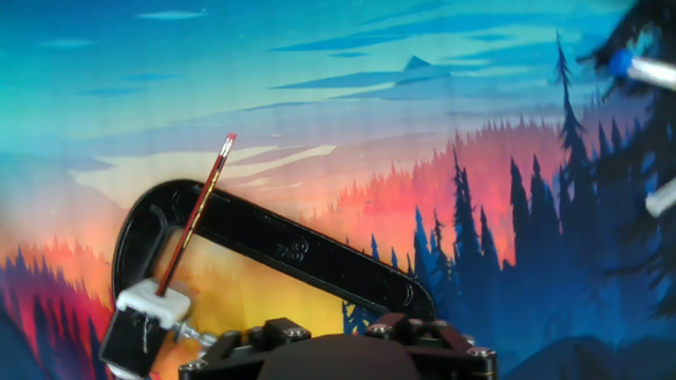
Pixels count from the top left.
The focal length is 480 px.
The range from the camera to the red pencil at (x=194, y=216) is 38.5 centimetres.
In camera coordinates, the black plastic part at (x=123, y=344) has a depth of 36.0 centimetres.
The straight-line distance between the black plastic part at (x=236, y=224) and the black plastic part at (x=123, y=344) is 13.2 centimetres.
